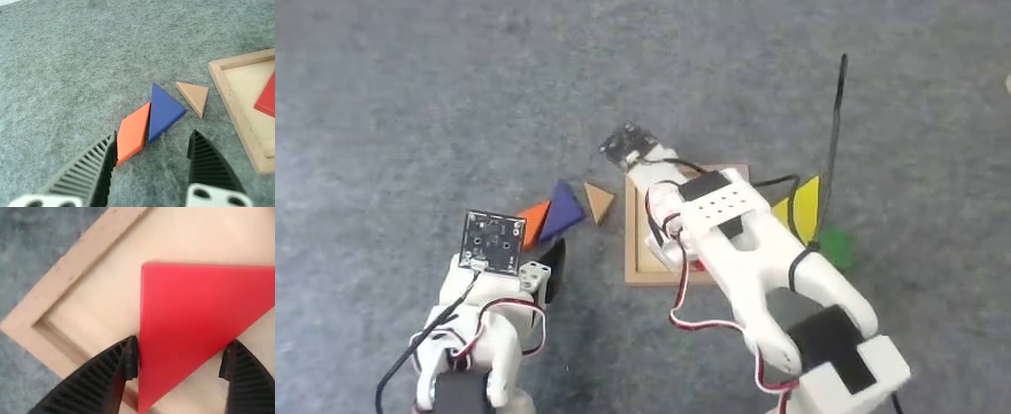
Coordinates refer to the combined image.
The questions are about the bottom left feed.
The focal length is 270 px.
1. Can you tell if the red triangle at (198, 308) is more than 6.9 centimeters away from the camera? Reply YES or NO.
YES
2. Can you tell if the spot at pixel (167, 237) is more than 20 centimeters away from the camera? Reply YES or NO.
NO
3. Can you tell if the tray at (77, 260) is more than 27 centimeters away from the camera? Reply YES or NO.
NO
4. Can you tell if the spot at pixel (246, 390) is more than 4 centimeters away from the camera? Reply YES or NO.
YES
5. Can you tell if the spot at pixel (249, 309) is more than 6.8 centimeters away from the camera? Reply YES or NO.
YES
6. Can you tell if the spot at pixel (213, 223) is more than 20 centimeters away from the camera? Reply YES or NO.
NO
